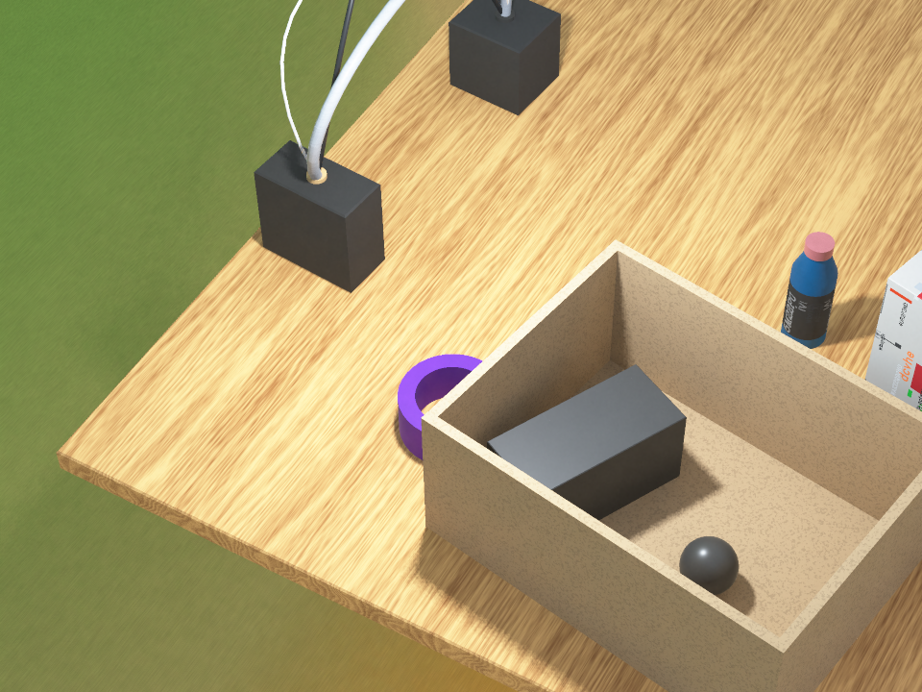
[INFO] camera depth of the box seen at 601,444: 1.8m
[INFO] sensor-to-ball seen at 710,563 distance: 1.8m
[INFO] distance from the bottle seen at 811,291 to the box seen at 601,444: 0.3m
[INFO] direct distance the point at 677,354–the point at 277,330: 0.4m
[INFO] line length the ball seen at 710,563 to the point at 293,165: 0.6m
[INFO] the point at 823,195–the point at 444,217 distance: 0.4m
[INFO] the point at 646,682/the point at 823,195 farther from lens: the point at 823,195
